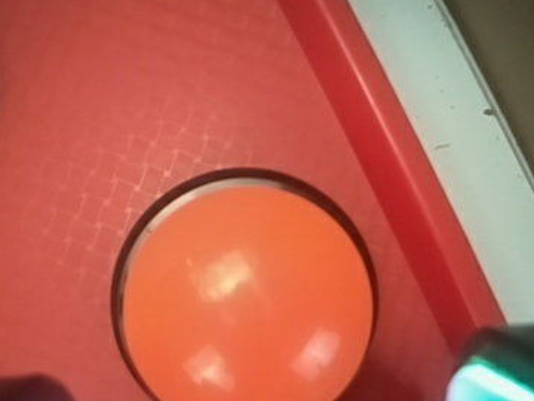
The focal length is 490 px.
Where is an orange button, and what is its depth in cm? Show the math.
Position in the image: (245, 309)
Edge pixels: (113, 302), (377, 302)
Span in pixels = 377 − 113 = 264 px
Real span ≈ 7.6 cm
Depth = focal length × real span / span in pixels = 490 × 7.6 / 264 = 14.1 cm
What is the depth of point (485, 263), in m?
0.18
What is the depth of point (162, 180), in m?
0.17
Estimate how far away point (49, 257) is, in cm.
16.8
